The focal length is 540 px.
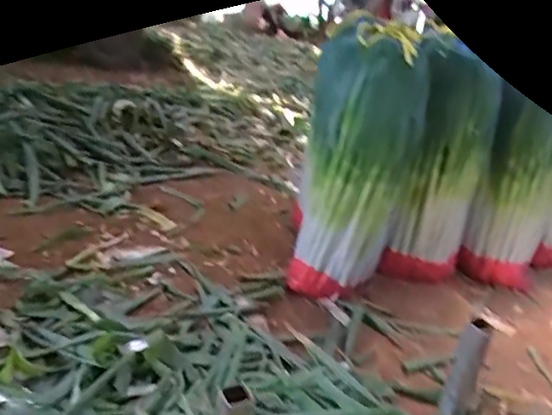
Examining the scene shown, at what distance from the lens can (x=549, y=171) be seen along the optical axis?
170.3cm

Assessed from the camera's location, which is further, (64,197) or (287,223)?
(287,223)

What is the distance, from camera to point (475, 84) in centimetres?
149.9

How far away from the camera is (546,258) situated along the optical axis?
1973 millimetres

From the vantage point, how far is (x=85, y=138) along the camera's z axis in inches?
76.10

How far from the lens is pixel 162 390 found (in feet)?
3.37

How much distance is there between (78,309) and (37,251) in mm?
306

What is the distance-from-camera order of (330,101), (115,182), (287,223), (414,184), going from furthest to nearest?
(287,223) > (115,182) > (414,184) > (330,101)

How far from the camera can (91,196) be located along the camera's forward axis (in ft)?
5.39

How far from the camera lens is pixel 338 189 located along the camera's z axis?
4.715ft

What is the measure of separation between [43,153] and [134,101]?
89.6cm

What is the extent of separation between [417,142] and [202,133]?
1.42 meters

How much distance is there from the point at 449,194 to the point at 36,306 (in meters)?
1.16

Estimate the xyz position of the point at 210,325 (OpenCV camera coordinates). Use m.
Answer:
(-0.161, 0.288, 1.324)

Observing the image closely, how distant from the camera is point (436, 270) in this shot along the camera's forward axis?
1.76 m

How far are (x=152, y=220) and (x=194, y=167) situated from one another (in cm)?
41.5

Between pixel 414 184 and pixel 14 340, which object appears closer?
pixel 14 340

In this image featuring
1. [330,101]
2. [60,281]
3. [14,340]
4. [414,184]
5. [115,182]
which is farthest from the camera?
[115,182]

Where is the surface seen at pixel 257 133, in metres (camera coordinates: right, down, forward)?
(-0.098, -0.400, 2.914)

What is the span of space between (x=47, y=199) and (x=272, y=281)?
2.485 ft

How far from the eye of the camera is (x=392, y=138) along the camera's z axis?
1373 mm

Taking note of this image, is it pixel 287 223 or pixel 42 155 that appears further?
pixel 287 223

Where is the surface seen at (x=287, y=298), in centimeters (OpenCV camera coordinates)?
(3.1, 24.5, 144.9)
